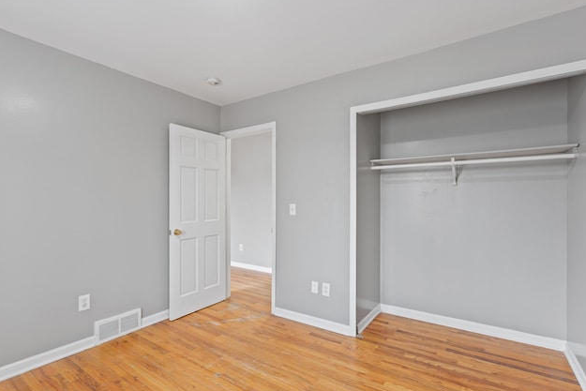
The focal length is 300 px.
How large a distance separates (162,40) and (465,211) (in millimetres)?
3097

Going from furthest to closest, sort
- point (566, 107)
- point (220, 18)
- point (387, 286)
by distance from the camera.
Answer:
point (387, 286)
point (566, 107)
point (220, 18)

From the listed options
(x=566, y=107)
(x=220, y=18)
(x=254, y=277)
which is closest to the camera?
(x=220, y=18)

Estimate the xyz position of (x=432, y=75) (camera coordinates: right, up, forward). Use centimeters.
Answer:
(115, 99, 245)

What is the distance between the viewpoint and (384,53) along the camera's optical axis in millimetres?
2540

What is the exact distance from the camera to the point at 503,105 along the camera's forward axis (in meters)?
2.71

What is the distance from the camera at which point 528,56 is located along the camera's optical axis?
209 centimetres

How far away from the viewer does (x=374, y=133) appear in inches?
127

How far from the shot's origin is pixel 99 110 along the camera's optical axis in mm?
2634

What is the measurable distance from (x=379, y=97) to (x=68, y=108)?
8.75 feet

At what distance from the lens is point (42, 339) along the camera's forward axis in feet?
7.45

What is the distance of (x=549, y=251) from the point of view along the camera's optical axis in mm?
2522

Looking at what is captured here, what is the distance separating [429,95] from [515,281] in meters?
1.83

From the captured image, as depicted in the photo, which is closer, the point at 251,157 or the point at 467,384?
the point at 467,384

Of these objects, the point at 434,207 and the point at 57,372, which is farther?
the point at 434,207

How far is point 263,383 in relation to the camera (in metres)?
2.06

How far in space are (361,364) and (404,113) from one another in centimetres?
248

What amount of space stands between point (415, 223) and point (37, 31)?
3.65 metres

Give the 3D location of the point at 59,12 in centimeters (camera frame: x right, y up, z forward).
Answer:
(-155, 121, 195)

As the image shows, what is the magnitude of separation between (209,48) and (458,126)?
244 centimetres

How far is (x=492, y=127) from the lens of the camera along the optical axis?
2.77 metres

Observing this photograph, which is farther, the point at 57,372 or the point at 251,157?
the point at 251,157

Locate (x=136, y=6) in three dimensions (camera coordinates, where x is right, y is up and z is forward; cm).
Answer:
(-101, 122, 189)
